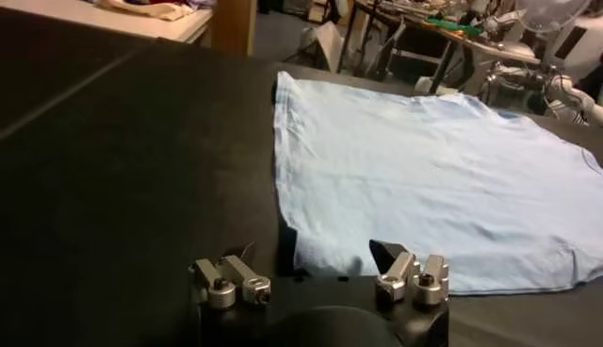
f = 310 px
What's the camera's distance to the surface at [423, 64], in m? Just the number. 3.700
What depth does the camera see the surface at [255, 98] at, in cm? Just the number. 46.3
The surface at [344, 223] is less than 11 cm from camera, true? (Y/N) N
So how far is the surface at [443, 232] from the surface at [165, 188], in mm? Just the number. 257
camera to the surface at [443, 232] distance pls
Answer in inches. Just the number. 11.6
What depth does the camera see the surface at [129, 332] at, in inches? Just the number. 6.7
